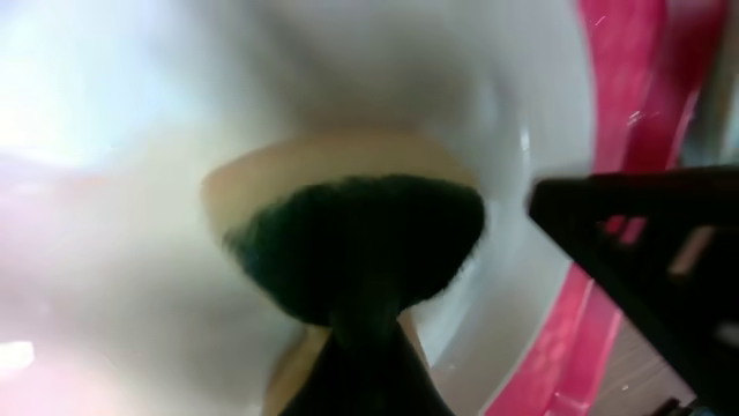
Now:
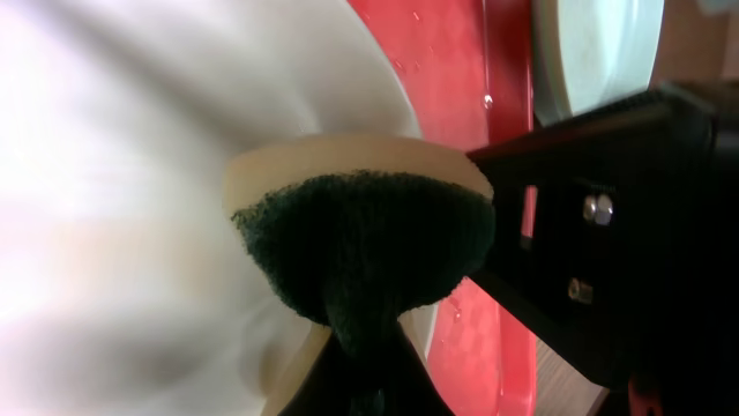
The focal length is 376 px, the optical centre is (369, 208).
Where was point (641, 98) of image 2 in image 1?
moved
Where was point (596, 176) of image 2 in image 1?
moved
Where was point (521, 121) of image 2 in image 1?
[666, 144]
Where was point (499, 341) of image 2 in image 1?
[570, 347]
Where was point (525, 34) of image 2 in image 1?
[704, 53]
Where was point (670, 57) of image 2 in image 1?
out of view
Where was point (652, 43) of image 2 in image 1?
out of view
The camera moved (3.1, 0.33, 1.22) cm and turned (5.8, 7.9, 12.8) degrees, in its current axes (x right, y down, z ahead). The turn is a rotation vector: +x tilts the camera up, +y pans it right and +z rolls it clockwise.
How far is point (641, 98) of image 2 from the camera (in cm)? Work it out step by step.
Same point in image 1: it moved, so can't triangulate
Estimated depth ~ 8.1 cm
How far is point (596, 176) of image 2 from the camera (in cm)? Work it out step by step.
Same point in image 1: it moved, so can't triangulate
Estimated depth ~ 7.8 cm
